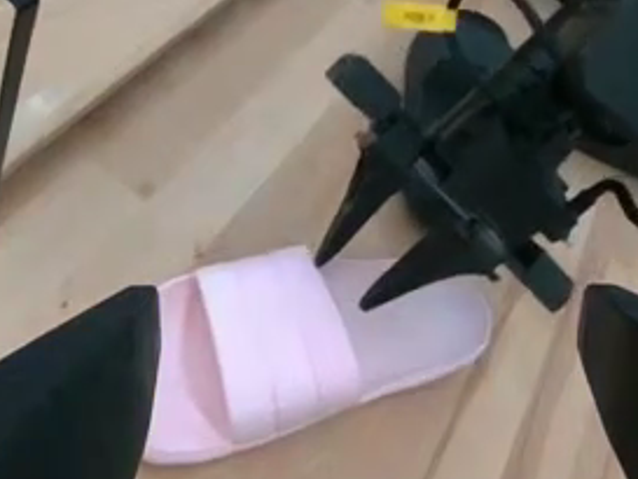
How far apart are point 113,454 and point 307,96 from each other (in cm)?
48.6

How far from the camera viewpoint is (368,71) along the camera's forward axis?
381 millimetres

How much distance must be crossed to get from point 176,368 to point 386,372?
14.5cm

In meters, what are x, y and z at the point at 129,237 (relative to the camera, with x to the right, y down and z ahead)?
(-0.110, -0.002, 0.440)

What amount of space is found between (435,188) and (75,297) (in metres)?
0.202

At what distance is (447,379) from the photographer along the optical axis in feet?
1.625

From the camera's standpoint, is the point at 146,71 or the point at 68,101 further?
the point at 146,71

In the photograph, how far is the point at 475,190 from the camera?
390mm

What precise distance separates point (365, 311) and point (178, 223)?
131 mm

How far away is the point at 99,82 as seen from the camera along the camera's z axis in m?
0.428

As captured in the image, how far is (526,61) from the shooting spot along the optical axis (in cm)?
38.2

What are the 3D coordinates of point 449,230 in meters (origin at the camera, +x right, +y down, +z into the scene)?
(0.071, -0.005, 0.415)

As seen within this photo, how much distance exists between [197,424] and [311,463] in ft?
0.264

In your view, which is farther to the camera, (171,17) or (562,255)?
(562,255)

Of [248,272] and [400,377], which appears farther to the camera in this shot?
[400,377]

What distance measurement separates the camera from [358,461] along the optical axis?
44.2cm

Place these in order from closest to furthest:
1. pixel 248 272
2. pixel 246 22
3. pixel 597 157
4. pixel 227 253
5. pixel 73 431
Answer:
1. pixel 73 431
2. pixel 248 272
3. pixel 227 253
4. pixel 246 22
5. pixel 597 157

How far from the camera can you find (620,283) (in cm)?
63.1

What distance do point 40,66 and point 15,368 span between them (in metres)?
0.372

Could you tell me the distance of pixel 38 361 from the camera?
81mm

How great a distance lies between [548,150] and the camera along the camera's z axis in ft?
1.227

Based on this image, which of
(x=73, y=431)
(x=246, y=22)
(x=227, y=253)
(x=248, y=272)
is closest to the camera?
(x=73, y=431)

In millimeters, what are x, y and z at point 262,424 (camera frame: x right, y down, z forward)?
(-28, 92, 385)
